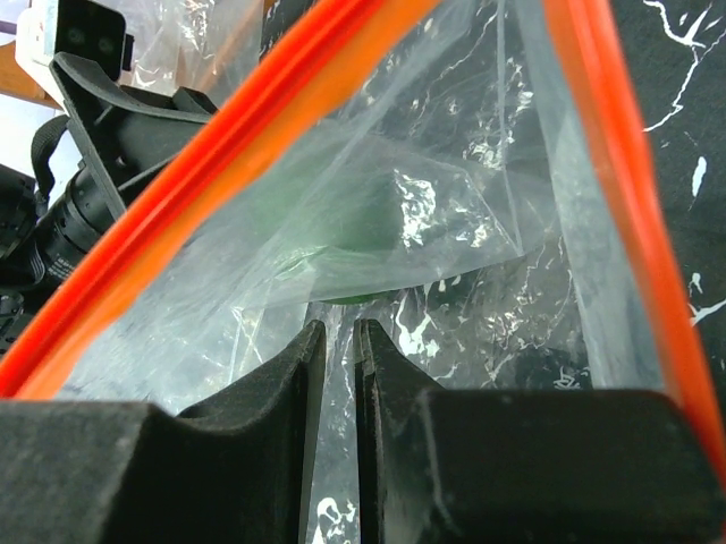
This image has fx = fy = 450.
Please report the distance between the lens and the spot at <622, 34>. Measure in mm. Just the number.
136
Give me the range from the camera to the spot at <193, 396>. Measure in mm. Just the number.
299
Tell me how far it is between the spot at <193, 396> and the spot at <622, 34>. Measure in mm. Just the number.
297
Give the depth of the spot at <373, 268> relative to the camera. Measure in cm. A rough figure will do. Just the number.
21
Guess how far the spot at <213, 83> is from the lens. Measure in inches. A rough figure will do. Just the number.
16
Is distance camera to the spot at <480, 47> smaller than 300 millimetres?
yes
